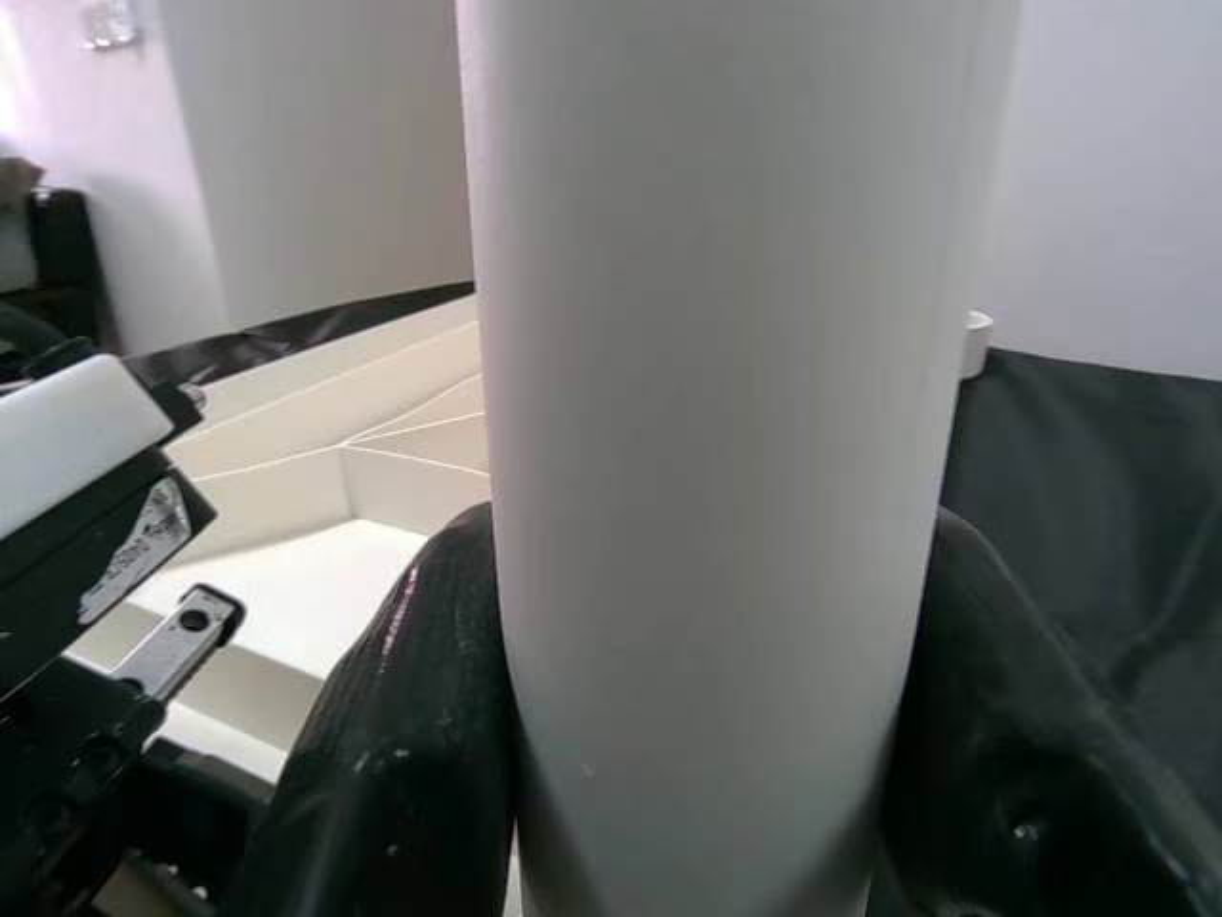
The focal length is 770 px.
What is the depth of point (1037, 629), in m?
0.06
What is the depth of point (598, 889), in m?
0.06
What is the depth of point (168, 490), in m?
0.11
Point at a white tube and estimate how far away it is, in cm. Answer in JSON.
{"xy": [728, 201], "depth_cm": 5.1}
